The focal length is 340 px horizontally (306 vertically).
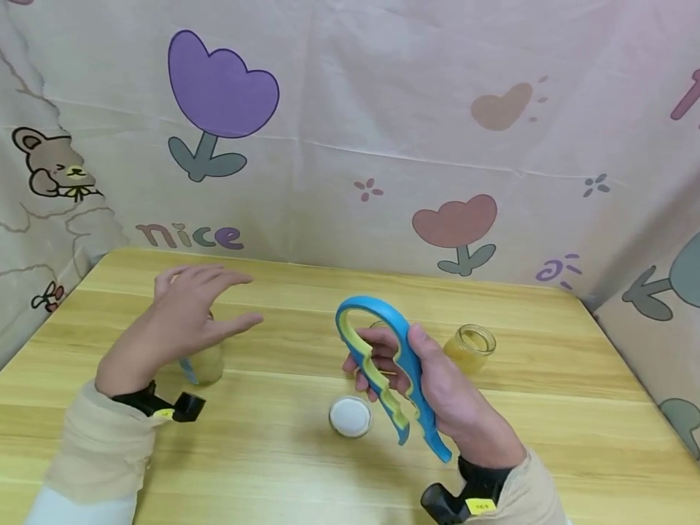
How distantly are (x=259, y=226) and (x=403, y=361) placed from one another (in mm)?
434

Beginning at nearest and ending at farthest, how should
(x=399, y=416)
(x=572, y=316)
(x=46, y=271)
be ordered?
1. (x=399, y=416)
2. (x=46, y=271)
3. (x=572, y=316)

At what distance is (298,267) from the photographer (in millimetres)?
712

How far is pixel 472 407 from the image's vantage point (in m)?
0.29

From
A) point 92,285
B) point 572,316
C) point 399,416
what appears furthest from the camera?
point 572,316

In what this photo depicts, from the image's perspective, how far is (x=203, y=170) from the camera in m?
0.53

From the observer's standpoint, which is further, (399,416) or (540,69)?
(540,69)

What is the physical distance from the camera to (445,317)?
25.68 inches

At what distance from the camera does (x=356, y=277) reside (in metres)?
0.71

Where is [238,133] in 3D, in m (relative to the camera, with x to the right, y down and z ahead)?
(-0.161, -0.207, 0.478)

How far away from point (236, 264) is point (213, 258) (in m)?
0.05

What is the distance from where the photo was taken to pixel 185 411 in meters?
0.33

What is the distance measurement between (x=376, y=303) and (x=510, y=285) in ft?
1.88

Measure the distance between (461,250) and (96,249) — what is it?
71.5 centimetres

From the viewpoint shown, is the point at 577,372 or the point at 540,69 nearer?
the point at 540,69

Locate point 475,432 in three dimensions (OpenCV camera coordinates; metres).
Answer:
(0.106, 0.161, 0.295)

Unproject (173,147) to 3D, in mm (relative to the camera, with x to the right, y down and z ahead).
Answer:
(-267, -194, 495)

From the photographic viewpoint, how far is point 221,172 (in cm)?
52.9

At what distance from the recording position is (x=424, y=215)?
0.61 metres

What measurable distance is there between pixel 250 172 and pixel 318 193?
0.12m

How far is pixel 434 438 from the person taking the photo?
33.6cm

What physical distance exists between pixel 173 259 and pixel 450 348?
558 mm

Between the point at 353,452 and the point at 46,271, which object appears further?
the point at 46,271
